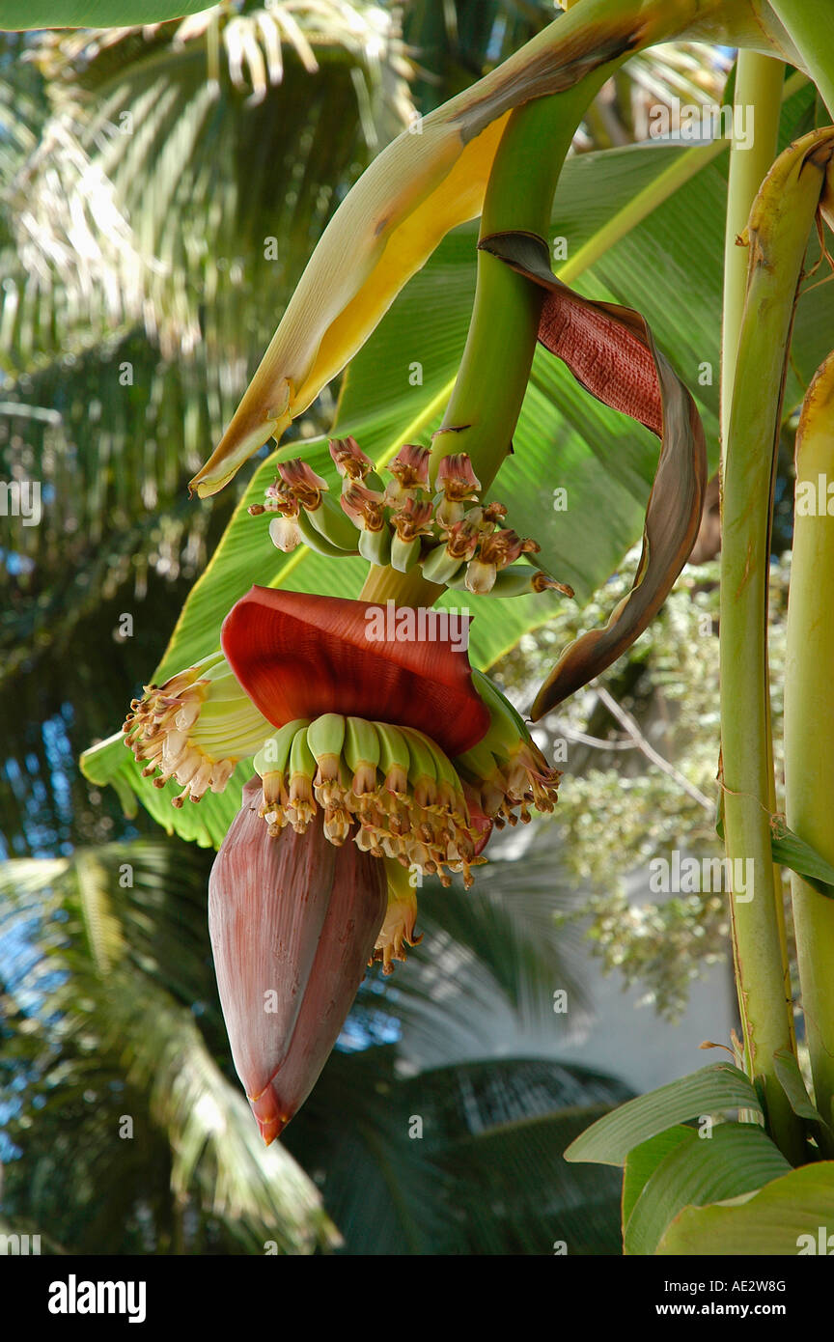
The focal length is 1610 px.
In this image, the depth of the banana inflorescence at [405, 521] is roughly 95.0 cm.
In this image, the depth of the red bract at [287, 952] is roughly 95.8 cm.
In this image, the depth of the banana bunch at [403, 784] is roughly 97.2 cm.
